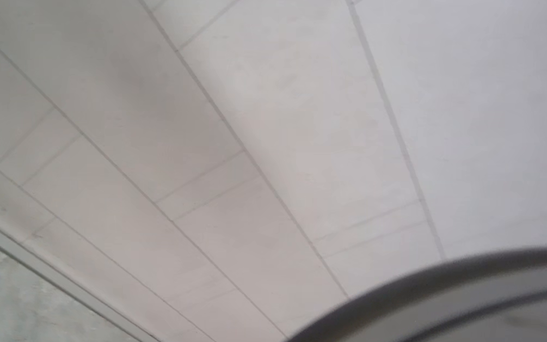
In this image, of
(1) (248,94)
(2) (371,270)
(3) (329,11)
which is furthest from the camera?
(2) (371,270)

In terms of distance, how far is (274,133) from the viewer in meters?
0.415

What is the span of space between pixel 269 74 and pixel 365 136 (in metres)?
0.122

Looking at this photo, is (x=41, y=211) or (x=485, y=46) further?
(x=41, y=211)

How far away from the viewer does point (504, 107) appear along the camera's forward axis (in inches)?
17.18

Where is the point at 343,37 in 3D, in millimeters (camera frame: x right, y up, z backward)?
(50, 100, -369)

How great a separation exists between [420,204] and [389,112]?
0.135 meters

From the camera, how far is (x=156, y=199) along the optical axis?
0.443 m

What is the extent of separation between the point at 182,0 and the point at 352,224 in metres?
0.322

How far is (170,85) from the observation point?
363 millimetres

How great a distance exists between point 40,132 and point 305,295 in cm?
45.3

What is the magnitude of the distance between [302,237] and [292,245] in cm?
2.1

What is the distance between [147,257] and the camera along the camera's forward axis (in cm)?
50.8

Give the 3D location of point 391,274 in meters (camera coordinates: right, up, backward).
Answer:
(0.160, -0.143, -0.585)

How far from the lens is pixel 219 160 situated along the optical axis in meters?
0.424

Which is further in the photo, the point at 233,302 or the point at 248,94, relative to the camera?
the point at 233,302

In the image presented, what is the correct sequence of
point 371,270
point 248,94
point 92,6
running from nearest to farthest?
point 92,6, point 248,94, point 371,270

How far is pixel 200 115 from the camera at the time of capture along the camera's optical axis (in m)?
0.387

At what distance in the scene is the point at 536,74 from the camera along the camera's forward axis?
421 mm

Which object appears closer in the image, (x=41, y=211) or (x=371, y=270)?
(x=41, y=211)

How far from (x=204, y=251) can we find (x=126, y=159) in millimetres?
180

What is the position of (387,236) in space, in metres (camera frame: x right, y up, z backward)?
(0.139, -0.084, -0.535)

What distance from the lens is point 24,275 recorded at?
411mm
